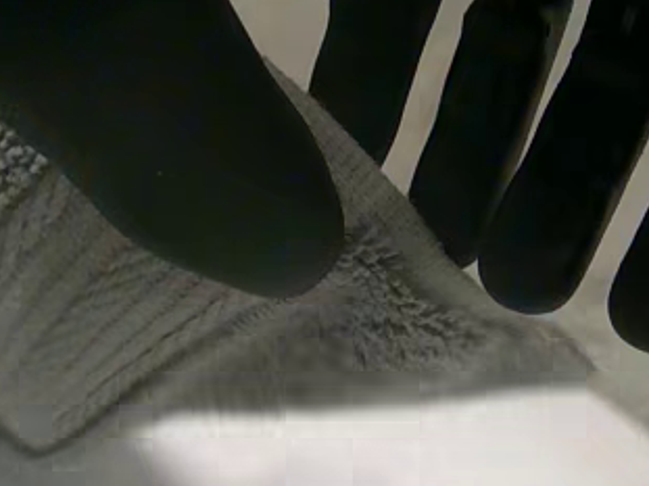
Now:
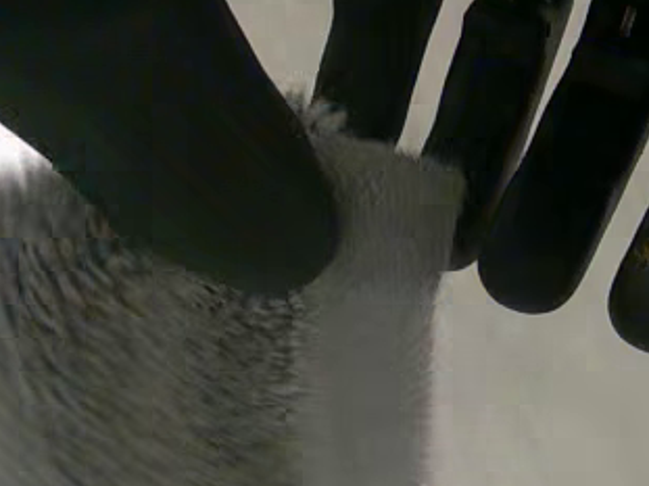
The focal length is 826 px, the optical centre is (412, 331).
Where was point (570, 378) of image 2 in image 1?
out of view
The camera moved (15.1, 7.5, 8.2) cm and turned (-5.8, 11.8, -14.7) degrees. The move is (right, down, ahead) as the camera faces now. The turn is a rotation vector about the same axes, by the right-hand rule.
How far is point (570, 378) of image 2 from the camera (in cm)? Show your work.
Same point in image 1: out of view, so can't triangulate
Estimated depth ≈ 56.8 cm
